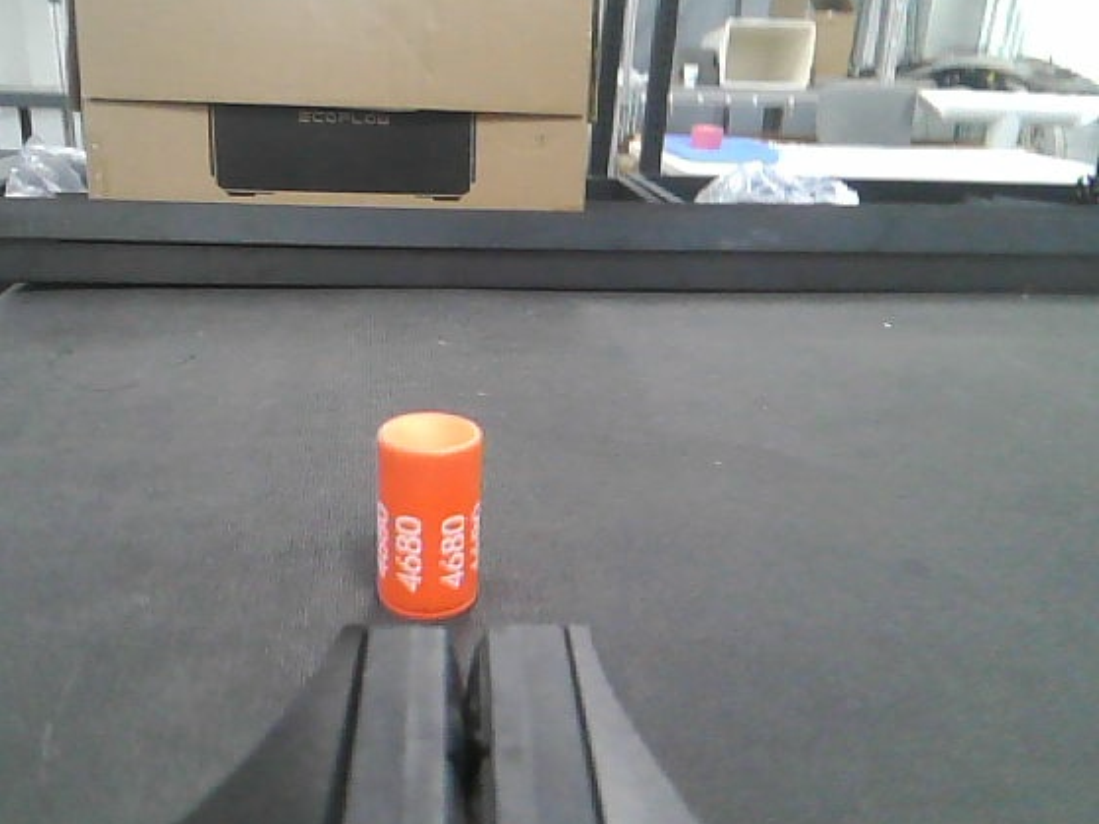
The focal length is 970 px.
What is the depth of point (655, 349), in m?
0.779
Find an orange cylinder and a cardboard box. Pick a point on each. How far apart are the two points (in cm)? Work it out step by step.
Orange cylinder: at (427, 451), depth ≈ 39.6 cm
Cardboard box: at (309, 93), depth ≈ 85.2 cm
Difference in the image plane ≈ 31.4 cm
Depth difference = 85.2 − 39.6 = 45.6 cm
Distance = √(difference in the image plane² + depth difference²) = √(31.4² + 45.6²) = 55.4 cm
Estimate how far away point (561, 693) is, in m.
0.095
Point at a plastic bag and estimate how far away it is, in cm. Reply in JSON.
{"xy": [48, 170], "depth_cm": 123.0}
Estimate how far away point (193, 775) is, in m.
0.332
